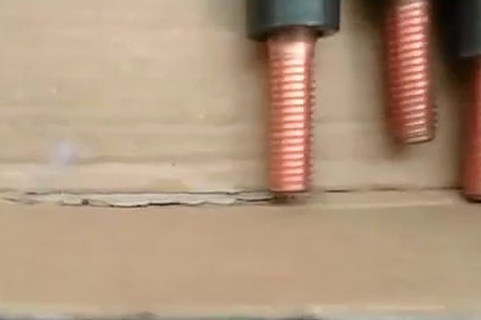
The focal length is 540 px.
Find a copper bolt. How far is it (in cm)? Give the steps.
Pixel: (290, 47)
Edge pixels: (292, 28), (292, 197)
Size in pixels = 197 - 28 = 169 px
Actual size: about 3.2 cm
Distance from the camera = focal length * actual size / size in pixels = 540 * 3.2 / 169 = 10.2 cm
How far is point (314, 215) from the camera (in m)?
0.110
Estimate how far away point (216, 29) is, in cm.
11.1
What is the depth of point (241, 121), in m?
0.115
